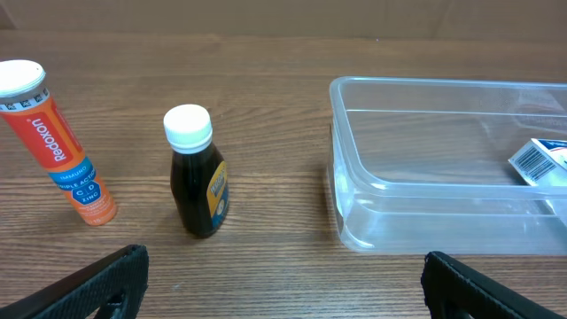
to reach the orange tube the gripper should move how much each direction in its frame
Answer in centimeters. A rough figure will do. Digits only. Count right and up and forward as positive.
(-15, 0, 10)
Find the left/right offset of the white cap relative to the tips of the gripper. Answer in centimeters. A rough figure will do. Digits only. Use signs: + is right.
-6
30 cm forward along the gripper axis — would that still leave it short of the white cap?
no
